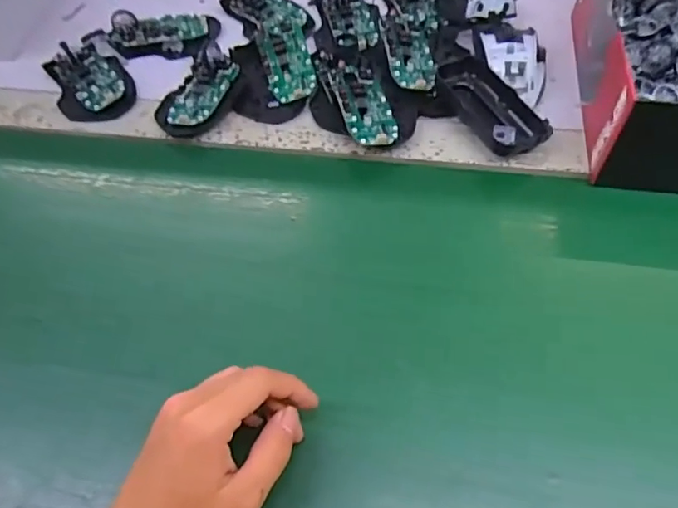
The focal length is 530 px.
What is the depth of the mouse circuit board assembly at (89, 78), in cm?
54.0
